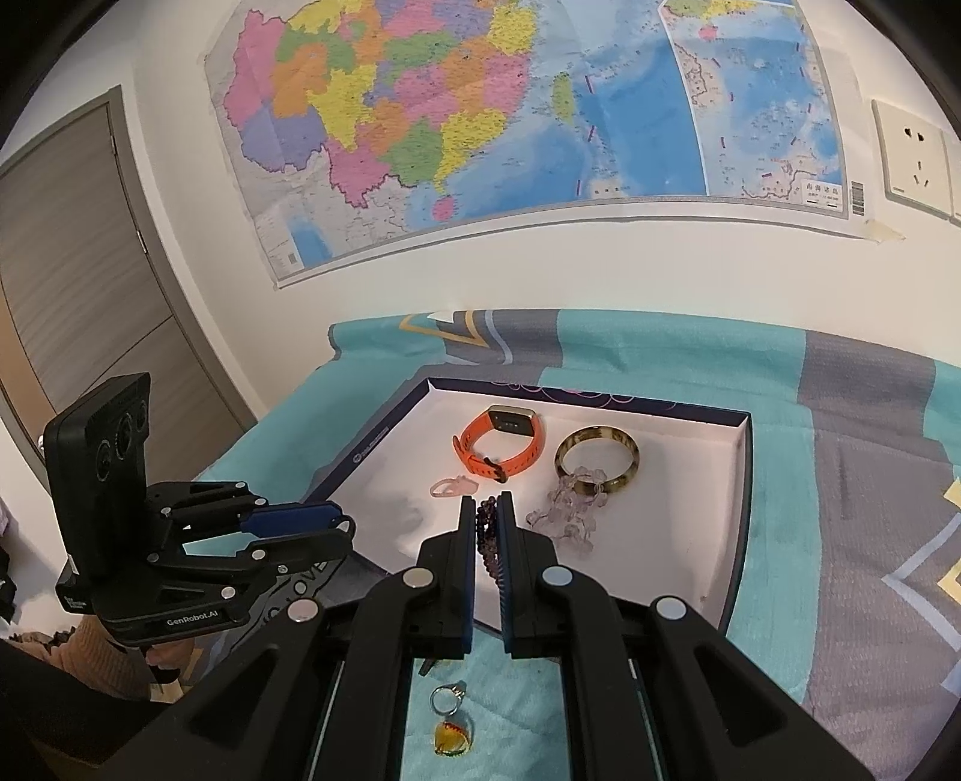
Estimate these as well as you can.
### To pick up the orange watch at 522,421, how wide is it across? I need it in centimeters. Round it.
Maybe 7 cm.

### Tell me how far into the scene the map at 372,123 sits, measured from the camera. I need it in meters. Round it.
Its depth is about 0.32 m.

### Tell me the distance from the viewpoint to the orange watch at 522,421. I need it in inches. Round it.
About 12 in.

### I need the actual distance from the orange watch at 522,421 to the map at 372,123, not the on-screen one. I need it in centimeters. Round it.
roughly 39 cm

